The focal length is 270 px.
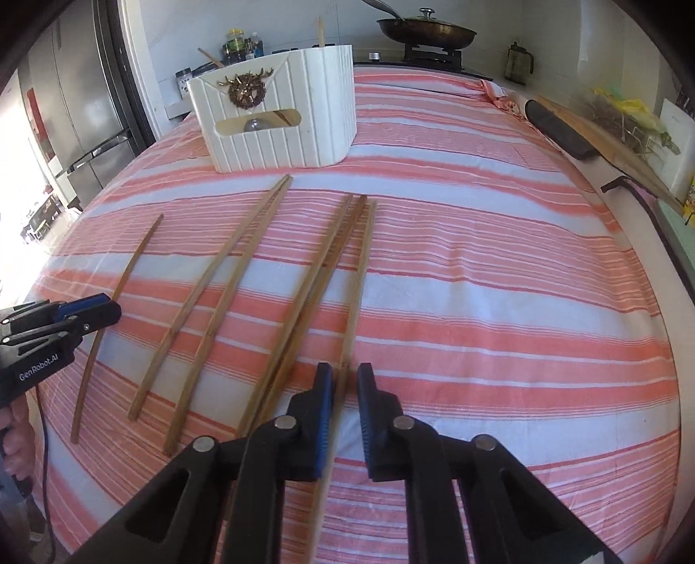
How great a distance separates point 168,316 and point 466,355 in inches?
7.27

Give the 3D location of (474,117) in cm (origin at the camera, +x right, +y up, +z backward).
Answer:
(22.9, 31.7, -34.0)

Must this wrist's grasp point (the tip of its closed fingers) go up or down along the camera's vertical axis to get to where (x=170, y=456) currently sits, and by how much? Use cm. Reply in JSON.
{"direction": "down", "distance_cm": 4.6}

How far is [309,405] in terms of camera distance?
90 millimetres

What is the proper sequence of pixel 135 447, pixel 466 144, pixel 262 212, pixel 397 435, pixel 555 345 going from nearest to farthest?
1. pixel 397 435
2. pixel 135 447
3. pixel 555 345
4. pixel 262 212
5. pixel 466 144

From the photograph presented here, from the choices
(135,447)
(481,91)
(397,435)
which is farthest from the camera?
(481,91)

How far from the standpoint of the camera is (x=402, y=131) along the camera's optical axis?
286mm

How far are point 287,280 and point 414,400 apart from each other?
3.99 inches

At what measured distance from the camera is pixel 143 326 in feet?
0.490

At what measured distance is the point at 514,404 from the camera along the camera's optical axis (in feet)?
0.354

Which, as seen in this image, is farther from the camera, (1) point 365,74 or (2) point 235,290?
(1) point 365,74

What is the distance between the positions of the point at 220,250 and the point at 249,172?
125 millimetres

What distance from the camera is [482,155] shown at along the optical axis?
245mm

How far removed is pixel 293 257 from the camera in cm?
17.4

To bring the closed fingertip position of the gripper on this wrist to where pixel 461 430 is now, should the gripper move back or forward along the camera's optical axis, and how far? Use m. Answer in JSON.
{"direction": "back", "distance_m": 0.024}

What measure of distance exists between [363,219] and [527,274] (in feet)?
0.409

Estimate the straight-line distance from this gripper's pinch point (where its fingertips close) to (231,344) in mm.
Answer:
65

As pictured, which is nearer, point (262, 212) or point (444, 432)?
point (444, 432)

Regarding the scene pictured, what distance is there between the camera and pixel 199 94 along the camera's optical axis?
0.571 feet

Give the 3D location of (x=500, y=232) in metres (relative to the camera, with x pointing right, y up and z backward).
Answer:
(0.121, 0.052, -0.175)

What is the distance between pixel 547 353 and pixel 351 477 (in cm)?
12.6

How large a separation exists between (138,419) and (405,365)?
156mm

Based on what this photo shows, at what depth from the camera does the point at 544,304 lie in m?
0.138

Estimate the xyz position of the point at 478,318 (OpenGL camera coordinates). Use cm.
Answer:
(7.7, -1.1, -13.8)

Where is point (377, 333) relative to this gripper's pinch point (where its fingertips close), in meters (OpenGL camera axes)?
(0.017, 0.019, -0.009)

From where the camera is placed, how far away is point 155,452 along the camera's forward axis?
0.101 m
